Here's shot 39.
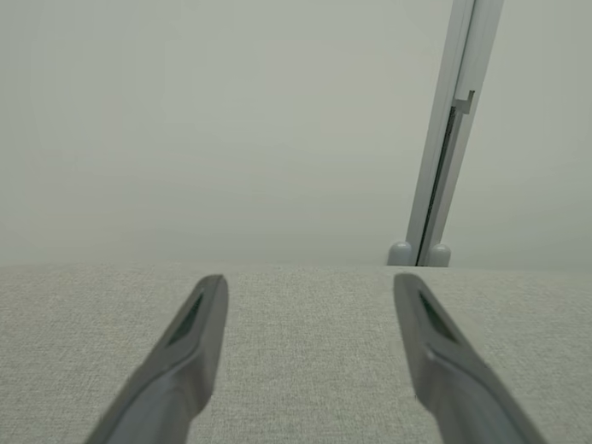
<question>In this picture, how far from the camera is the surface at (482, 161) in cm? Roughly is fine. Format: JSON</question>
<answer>{"answer_cm": 69}</answer>
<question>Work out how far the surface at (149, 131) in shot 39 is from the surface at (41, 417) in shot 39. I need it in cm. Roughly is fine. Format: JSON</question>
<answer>{"answer_cm": 51}</answer>
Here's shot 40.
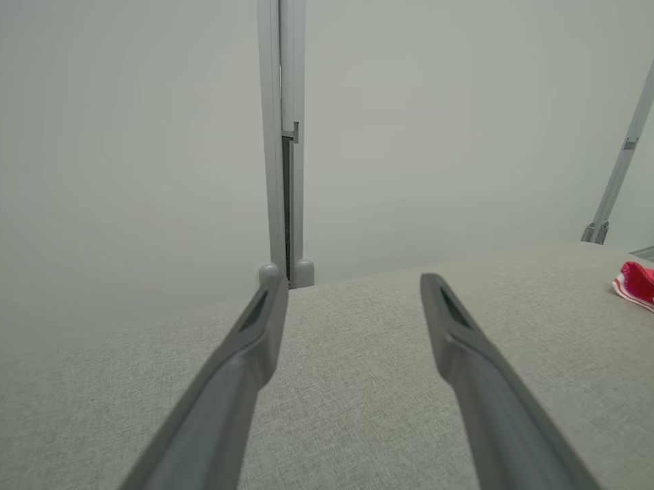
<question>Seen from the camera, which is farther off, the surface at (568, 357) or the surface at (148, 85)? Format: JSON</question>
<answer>{"answer": "surface at (148, 85)"}</answer>
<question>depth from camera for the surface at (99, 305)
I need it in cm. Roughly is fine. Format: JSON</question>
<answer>{"answer_cm": 60}</answer>
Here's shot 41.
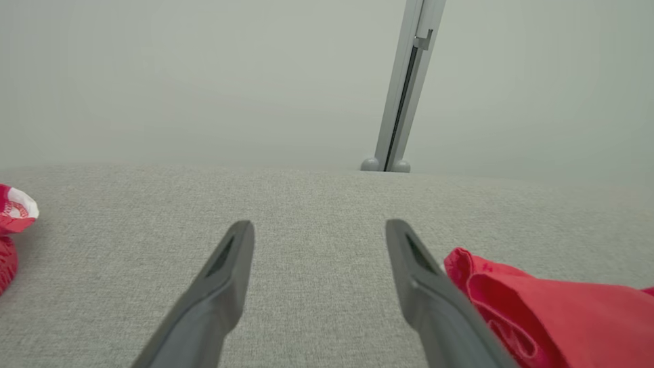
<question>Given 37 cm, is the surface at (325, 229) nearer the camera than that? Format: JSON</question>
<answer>{"answer": true}</answer>
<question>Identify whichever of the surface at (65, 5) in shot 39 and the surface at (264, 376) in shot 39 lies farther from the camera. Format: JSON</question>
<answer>{"answer": "surface at (65, 5) in shot 39"}</answer>
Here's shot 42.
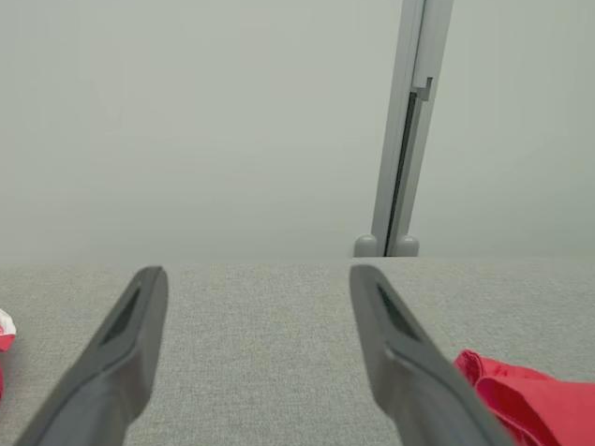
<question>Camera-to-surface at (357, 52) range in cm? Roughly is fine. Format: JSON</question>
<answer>{"answer_cm": 69}</answer>
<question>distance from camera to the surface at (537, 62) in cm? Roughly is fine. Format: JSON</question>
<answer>{"answer_cm": 72}</answer>
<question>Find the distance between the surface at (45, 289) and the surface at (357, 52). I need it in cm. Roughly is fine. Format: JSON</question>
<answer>{"answer_cm": 53}</answer>
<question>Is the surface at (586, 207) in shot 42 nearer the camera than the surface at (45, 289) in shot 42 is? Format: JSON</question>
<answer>{"answer": false}</answer>
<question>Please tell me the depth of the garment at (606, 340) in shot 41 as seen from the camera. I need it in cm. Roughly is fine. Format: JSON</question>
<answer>{"answer_cm": 14}</answer>
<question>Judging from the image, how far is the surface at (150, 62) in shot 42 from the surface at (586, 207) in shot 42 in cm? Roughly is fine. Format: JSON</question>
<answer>{"answer_cm": 76}</answer>
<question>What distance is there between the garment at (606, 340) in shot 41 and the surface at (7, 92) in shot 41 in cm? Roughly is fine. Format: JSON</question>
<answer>{"answer_cm": 89}</answer>
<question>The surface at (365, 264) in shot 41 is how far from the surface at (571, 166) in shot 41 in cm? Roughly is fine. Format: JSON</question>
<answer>{"answer_cm": 80}</answer>
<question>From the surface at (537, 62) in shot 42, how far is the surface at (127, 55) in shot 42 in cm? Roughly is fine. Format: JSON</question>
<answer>{"answer_cm": 60}</answer>
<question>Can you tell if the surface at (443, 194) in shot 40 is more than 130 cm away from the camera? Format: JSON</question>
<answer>{"answer": false}</answer>
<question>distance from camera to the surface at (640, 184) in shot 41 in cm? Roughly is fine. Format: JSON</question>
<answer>{"answer_cm": 85}</answer>
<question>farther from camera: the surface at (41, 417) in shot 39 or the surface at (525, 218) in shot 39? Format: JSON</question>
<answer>{"answer": "surface at (525, 218) in shot 39"}</answer>
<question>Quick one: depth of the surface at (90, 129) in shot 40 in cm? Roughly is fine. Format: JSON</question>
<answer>{"answer_cm": 50}</answer>
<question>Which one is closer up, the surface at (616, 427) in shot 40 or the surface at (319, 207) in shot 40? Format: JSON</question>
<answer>{"answer": "surface at (616, 427) in shot 40"}</answer>
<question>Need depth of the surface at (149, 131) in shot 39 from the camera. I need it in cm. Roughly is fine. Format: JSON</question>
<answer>{"answer_cm": 67}</answer>
